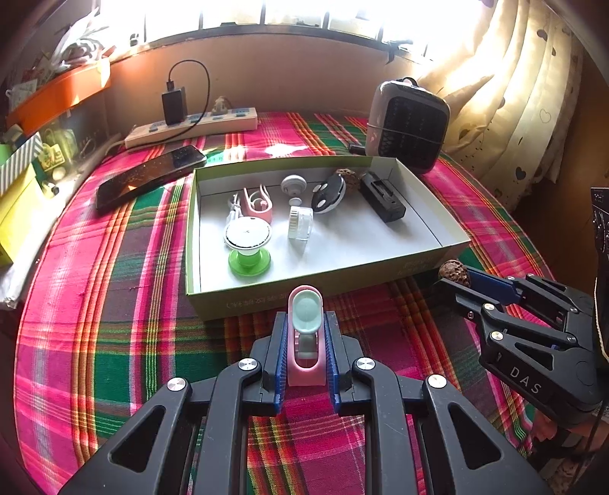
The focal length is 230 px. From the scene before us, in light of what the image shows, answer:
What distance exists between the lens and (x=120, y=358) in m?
0.119

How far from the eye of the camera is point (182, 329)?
14.3cm

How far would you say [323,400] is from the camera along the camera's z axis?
12.5 centimetres

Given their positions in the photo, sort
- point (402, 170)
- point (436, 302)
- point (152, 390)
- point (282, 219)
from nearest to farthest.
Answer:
1. point (152, 390)
2. point (436, 302)
3. point (282, 219)
4. point (402, 170)

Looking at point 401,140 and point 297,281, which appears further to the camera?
point 401,140

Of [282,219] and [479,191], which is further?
[479,191]

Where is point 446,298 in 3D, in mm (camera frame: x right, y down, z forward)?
(99, 28, 141)

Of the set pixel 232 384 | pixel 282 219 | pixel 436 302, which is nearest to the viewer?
pixel 232 384

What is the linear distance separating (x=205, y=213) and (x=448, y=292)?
8.61 inches

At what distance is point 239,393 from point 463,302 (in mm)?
136

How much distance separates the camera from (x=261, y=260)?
0.179 metres

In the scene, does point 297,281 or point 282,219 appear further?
point 282,219

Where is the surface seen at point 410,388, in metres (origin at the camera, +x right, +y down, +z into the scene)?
(0.038, 0.046, 0.068)

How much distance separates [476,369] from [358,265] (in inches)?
5.51

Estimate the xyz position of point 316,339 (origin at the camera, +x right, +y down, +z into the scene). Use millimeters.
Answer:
(6, 37, 104)

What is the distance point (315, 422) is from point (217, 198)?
0.219 meters

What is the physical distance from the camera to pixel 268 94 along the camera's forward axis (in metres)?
0.440

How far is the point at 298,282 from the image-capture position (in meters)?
0.140

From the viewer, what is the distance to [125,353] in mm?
122

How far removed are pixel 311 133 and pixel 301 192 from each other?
0.707 feet

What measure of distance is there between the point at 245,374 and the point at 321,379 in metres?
0.038

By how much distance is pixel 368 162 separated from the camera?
0.847 ft

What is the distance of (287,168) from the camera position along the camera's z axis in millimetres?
236
